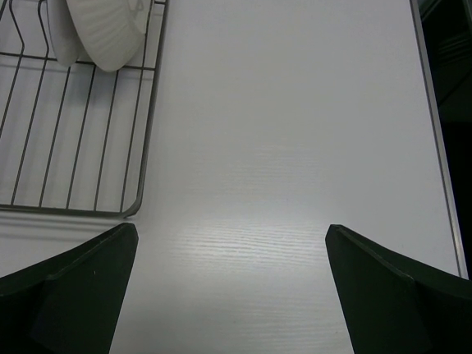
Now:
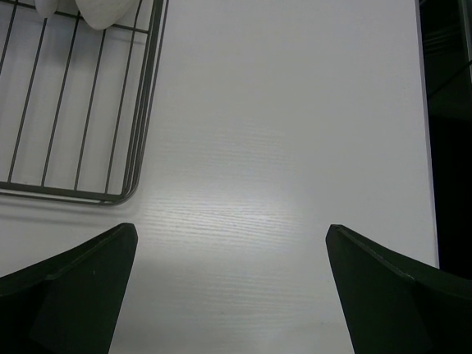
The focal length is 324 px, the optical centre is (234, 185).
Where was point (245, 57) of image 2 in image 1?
[245, 80]
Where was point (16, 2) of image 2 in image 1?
[46, 58]
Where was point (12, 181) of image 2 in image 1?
[42, 205]
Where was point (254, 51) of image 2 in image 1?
[253, 74]
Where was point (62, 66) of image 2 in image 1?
[83, 105]
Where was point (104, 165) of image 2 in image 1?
[120, 187]
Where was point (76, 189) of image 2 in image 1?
[96, 209]
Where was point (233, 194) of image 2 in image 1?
[240, 207]
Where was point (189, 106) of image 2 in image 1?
[195, 129]
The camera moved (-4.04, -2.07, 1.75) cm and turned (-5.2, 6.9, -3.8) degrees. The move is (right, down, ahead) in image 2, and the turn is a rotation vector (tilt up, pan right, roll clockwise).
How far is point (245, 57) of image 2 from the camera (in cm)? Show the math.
In image 1: (245, 80)
Lens distortion: small
Without the rotation = (245, 80) rotated by (5.2, -6.9, 3.8) degrees = (214, 46)
Shift in x = 214 − 245 = -31 px
Pixels from centre = 214 − 234 = -20 px
Depth = (focal length × move right − pixels from centre × move ahead) ÷ shift = (324 × (-4.04) − (-20) × 1.75) ÷ (-31) = (-1308.96 − (-35)) ÷ (-31) = -1273.96 ÷ (-31) = 41.1 cm
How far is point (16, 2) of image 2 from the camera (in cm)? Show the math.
In image 1: (46, 58)
Lens distortion: small
Without the rotation = (46, 58) rotated by (5.2, -6.9, 3.8) degrees = (-9, -5)
Shift in x = -9 − 16 = -25 px
Pixels from centre = -9 − 234 = -243 px
Depth = (focal length × move right − pixels from centre × move ahead) ÷ shift = (324 × (-4.04) − (-243) × 1.75) ÷ (-25) = (-1308.96 − (-425.25)) ÷ (-25) = -883.71 ÷ (-25) = 35.3 cm
